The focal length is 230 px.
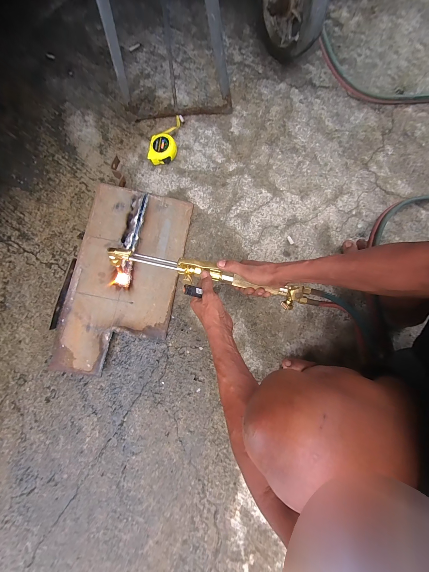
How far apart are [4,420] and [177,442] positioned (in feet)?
1.380

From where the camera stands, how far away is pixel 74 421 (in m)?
0.547

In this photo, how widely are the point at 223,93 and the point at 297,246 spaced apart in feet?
1.497

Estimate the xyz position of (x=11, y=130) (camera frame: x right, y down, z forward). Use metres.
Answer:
(-0.610, -0.467, 0.682)

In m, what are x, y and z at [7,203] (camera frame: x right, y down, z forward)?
(-0.587, -0.234, 0.643)

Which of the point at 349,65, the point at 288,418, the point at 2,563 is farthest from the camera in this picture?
the point at 349,65

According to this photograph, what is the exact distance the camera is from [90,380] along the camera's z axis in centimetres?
56.3

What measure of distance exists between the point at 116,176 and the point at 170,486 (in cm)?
78.8

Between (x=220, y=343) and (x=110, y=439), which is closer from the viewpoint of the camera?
(x=220, y=343)

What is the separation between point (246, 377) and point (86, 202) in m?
0.628

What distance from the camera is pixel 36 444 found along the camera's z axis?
1.758ft

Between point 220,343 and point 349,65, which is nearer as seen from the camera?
point 220,343

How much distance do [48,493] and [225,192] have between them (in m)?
0.850

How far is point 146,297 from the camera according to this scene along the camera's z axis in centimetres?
57.9

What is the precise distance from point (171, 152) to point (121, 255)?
0.341 m

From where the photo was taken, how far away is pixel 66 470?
1.727 ft

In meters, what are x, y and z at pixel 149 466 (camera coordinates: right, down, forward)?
(-0.152, 0.420, 0.527)

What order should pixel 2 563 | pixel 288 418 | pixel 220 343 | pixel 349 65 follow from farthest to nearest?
pixel 349 65 → pixel 2 563 → pixel 220 343 → pixel 288 418

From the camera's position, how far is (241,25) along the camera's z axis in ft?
2.278

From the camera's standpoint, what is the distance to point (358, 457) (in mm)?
172

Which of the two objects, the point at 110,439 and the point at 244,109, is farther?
the point at 244,109

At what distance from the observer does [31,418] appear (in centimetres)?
54.8

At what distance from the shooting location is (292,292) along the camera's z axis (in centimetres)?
45.8
